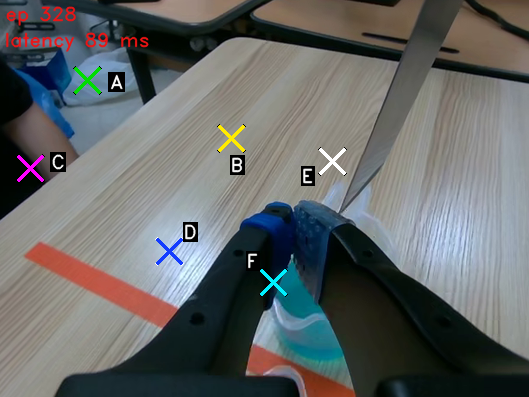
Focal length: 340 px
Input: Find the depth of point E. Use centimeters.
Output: 41.2 centimetres
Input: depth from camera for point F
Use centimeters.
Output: 10.9 centimetres
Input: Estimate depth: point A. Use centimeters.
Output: 188.3 centimetres
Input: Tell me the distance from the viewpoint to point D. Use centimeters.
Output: 33.0 centimetres
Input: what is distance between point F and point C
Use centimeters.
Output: 55.7 centimetres
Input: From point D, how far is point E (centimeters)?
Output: 21.6 centimetres
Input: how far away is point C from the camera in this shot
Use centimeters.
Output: 52.3 centimetres
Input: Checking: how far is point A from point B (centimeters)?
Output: 181.3 centimetres
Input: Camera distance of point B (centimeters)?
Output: 45.0 centimetres
